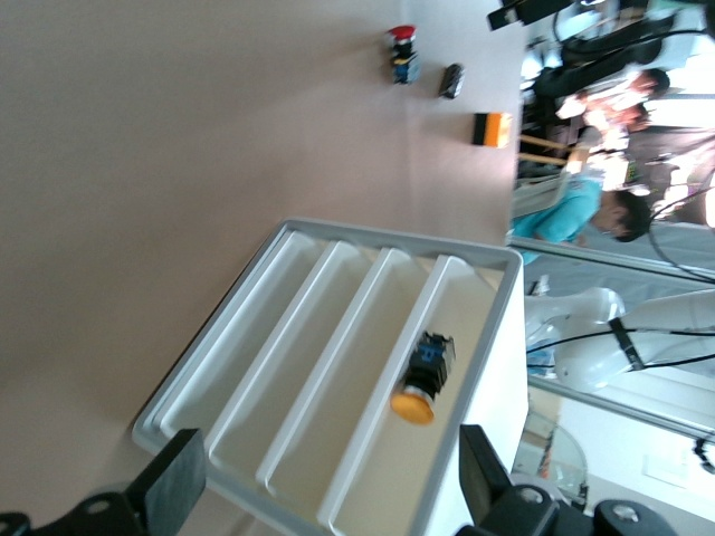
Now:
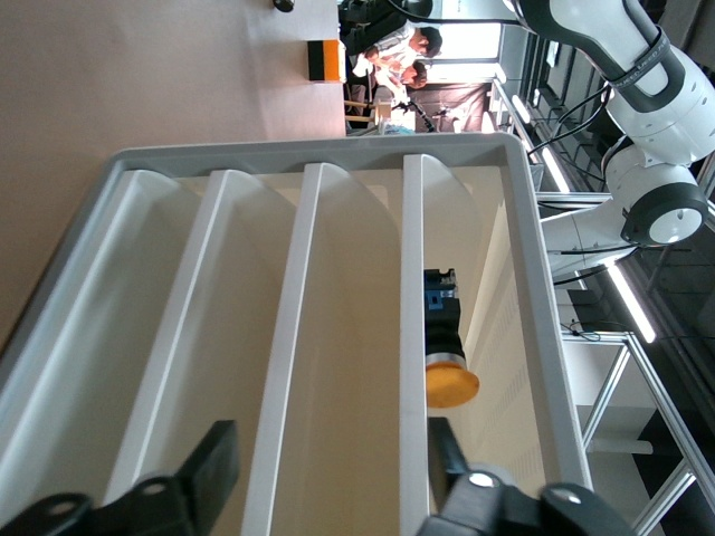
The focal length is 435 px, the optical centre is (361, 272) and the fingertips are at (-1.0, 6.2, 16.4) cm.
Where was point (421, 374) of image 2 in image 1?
[385, 392]
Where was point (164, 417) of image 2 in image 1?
[263, 381]
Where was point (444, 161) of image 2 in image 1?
[470, 262]
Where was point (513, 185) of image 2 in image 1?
[499, 293]
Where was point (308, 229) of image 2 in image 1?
[367, 290]
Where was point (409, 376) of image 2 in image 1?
[379, 391]
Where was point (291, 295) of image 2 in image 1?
[342, 327]
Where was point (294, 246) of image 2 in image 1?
[355, 298]
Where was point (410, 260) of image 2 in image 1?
[410, 325]
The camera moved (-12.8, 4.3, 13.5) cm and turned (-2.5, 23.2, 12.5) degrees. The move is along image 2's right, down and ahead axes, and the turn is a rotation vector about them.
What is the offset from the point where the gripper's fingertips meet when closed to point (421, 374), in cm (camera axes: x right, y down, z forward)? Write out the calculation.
Same point in image 1: (385, 392)
Lens distortion: small
Corrected for the turn = (385, 392) rotated by (2.5, -23.2, -12.5) degrees = (230, 389)
Shift in x = 230 - 421 = -191 px
Pixels from centre = 230 - 361 = -131 px
Depth = (focal length · move right - pixels from centre · move ahead) / shift = (435 · (-12.8) - (-131) · 13.5) / (-191) = (-5568 - (-1768.5)) / (-191) = -3799.5 / (-191) = 19.9 cm
Right of the camera = (x - centre x) · depth / focal length = (421 - 361) · 19.9 / 435 = 2.7 cm
Down from the camera = (y - centre y) · depth / focal length = (374 - 272) · 19.9 / 435 = 4.7 cm
From the fingertips = (right, down, depth) - fingertips = (2.7, 4.7, 19.9) - (-1.0, 6.2, 16.4) = (3.7, -1.5, 3.5) cm
Between the fingers? no
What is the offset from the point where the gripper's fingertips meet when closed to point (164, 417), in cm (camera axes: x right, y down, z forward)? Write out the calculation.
Same point in image 1: (263, 381)
Lens distortion: small
Corrected for the turn = (263, 381) rotated by (2.5, -23.2, -12.5) degrees = (82, 423)
Shift in x = 82 - 164 = -82 px
Pixels from centre = 82 - 361 = -279 px
Depth = (focal length · move right - pixels from centre · move ahead) / shift = (435 · (-12.8) - (-279) · 13.5) / (-82) = (-5568 - (-3766.5)) / (-82) = -1801.5 / (-82) = 22.0 cm
Right of the camera = (x - centre x) · depth / focal length = (164 - 361) · 22.0 / 435 = -10.0 cm
Down from the camera = (y - centre y) · depth / focal length = (417 - 272) · 22.0 / 435 = 7.3 cm
From the fingertips = (right, down, depth) - fingertips = (-10.0, 7.3, 22.0) - (-1.0, 6.2, 16.4) = (-9.0, 1.1, 5.6) cm
Between the fingers? no
